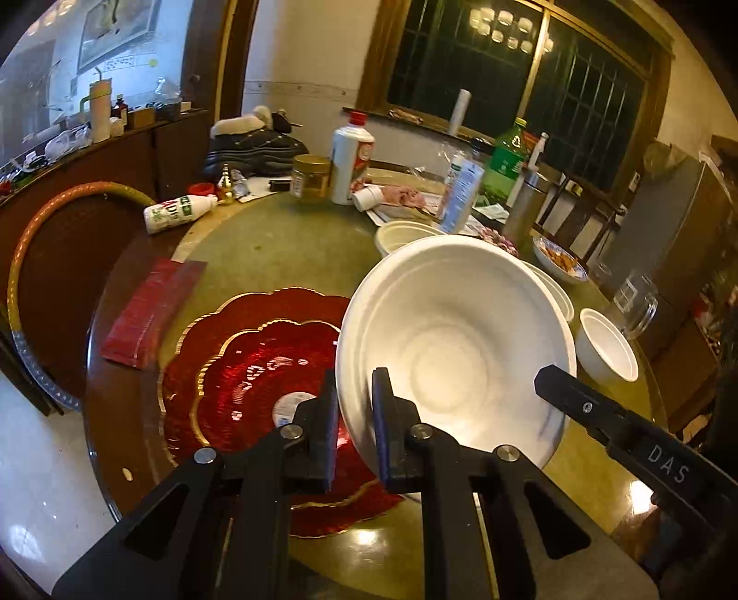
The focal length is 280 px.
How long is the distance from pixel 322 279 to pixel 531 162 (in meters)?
1.628

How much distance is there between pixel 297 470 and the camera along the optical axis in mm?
68

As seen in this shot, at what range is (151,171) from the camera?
3.085 feet

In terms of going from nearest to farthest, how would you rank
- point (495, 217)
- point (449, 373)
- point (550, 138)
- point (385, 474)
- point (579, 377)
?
point (385, 474)
point (449, 373)
point (579, 377)
point (495, 217)
point (550, 138)

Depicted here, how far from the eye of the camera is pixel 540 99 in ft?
3.661

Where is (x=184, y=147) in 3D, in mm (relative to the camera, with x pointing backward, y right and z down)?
(-1085, -861, -778)

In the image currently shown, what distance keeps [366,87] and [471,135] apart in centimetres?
68.4

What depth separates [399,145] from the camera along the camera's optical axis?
150.4 cm

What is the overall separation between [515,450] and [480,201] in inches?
33.54

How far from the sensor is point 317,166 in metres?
0.472

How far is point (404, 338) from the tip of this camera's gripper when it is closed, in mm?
39

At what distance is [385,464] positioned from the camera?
6.9 cm

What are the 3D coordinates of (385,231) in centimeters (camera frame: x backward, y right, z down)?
(-39.6, 4.3, -10.2)

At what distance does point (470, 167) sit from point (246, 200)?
17.54 inches

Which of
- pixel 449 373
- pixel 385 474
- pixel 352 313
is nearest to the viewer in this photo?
pixel 385 474

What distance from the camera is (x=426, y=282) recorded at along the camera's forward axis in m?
0.149

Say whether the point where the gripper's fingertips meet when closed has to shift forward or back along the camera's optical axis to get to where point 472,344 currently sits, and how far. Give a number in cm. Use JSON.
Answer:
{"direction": "forward", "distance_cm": 3.1}

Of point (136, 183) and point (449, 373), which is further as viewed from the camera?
point (136, 183)

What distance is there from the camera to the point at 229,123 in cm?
49.9

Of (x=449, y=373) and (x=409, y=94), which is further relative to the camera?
(x=409, y=94)

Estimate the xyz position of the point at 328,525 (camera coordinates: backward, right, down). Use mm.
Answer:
(-127, -16, 128)

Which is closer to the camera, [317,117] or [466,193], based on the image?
[466,193]

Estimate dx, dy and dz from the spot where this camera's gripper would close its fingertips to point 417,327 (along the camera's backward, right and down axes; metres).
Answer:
(-0.027, 0.035, -0.021)

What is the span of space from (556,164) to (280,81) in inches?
74.56

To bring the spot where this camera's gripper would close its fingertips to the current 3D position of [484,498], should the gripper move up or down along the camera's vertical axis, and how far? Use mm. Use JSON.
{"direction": "down", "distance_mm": 22}

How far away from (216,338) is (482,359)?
0.200 metres

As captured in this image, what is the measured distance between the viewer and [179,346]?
0.616ft
